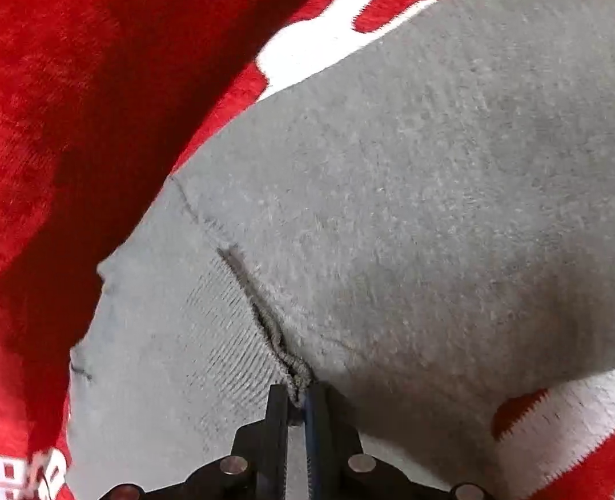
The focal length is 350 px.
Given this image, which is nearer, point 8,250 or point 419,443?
point 419,443

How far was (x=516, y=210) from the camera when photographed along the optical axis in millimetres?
97

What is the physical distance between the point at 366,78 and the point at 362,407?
0.435ft

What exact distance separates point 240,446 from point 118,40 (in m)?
0.192

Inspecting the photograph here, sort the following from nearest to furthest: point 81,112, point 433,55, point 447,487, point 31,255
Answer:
point 447,487
point 433,55
point 81,112
point 31,255

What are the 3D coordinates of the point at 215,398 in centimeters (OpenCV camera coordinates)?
(-4.6, 7.3, 16.0)

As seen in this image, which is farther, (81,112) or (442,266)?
(81,112)

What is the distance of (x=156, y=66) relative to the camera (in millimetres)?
168

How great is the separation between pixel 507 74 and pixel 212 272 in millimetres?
159

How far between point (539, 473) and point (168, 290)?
7.94 inches

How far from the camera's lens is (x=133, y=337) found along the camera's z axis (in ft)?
0.715

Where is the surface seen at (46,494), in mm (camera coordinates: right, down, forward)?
(-567, 496, 456)

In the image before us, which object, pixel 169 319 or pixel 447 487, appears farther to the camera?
pixel 169 319

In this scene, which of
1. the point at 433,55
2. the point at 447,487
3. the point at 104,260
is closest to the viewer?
the point at 447,487

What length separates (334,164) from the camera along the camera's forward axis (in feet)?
0.459

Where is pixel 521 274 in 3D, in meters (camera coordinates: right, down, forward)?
(0.066, 0.005, 0.094)

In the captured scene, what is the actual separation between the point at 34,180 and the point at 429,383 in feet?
0.750

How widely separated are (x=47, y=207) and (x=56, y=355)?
19.7 centimetres

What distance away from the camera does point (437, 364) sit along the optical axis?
104 millimetres

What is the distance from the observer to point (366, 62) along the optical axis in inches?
5.52

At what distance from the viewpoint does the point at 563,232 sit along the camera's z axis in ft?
0.286

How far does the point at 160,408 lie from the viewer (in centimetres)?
18.9

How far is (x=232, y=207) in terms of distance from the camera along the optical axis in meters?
0.171
